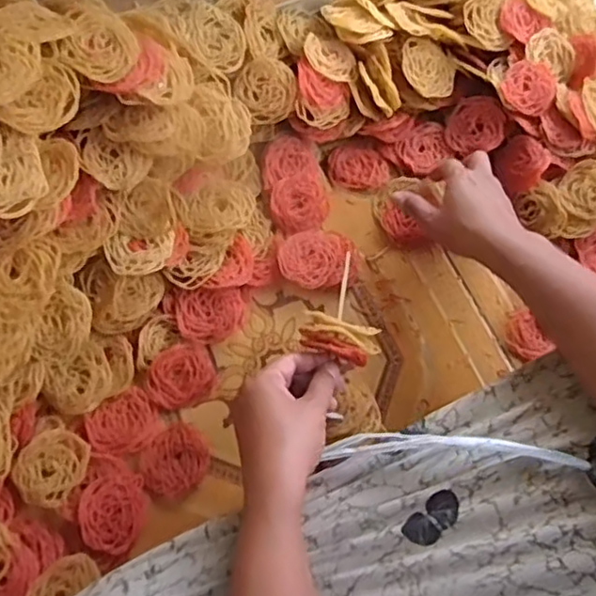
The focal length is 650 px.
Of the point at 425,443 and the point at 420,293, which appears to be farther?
the point at 420,293

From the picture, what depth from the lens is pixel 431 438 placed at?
455 mm

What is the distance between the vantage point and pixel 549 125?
0.636m

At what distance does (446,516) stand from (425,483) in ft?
0.088

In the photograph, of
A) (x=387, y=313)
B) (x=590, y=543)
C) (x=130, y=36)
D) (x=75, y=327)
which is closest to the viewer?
(x=590, y=543)

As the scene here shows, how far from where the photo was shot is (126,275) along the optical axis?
56.4 centimetres

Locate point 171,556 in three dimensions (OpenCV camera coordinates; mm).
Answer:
(-86, 177, 466)

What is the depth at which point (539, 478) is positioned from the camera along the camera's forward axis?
1.468 feet

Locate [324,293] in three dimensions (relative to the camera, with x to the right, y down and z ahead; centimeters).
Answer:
(2.6, -0.5, 62.7)

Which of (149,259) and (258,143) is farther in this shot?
(258,143)

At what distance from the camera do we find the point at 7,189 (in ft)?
1.412

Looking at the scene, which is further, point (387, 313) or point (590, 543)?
point (387, 313)

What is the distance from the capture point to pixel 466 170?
0.585m

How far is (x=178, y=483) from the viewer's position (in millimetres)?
565

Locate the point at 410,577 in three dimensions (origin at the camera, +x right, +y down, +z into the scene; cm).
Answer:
(7.4, 18.1, 43.6)

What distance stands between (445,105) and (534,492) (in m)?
0.407

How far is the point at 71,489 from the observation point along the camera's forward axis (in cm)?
54.9

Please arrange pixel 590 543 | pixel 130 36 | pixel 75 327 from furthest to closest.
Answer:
pixel 75 327 > pixel 130 36 > pixel 590 543

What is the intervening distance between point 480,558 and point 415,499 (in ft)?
0.180

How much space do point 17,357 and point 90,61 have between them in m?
0.237

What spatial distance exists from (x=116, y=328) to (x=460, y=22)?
0.458m

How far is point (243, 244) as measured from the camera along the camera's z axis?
620 millimetres

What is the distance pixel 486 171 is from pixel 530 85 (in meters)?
0.120
